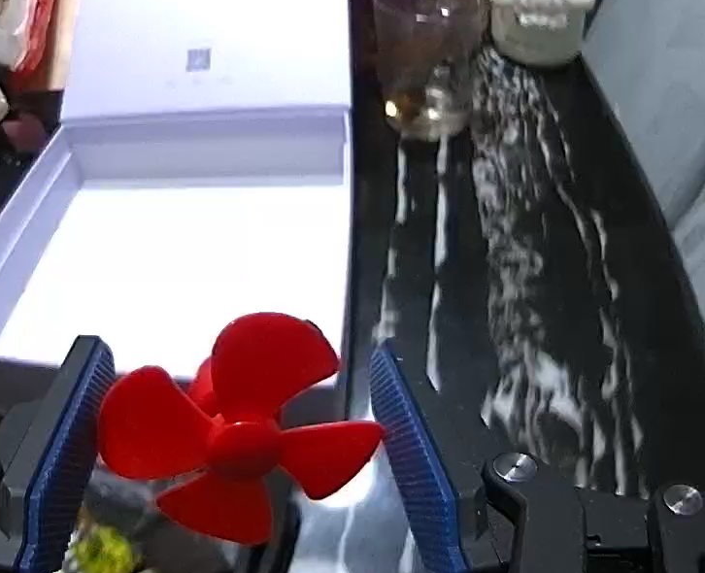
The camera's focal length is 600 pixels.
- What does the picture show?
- A red propeller is between two blue-padded gripper jaws, with an open white box and a clear cup on a dark, shiny surface behind it.
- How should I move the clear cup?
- Keep it upright and grip gently.
- Guess how far the red plastic propeller at (247, 442) is from the lens.
- The depth is 9.8 centimetres.
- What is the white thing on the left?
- It is an open, empty box with its lid folded back.
